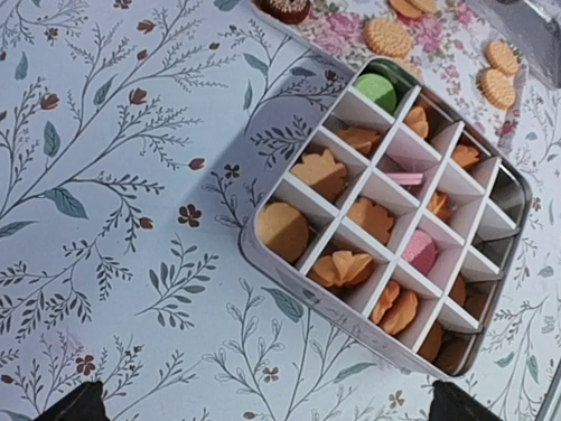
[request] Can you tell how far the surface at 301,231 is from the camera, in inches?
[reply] Roughly 9.9 in
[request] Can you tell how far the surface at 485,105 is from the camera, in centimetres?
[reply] Roughly 35.8 cm
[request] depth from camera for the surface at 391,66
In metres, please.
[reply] Roughly 0.278 m
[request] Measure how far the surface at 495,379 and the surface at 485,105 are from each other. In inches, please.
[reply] Roughly 10.8 in
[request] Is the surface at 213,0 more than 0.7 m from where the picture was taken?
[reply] No
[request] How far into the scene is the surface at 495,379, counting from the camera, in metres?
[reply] Roughly 0.286 m
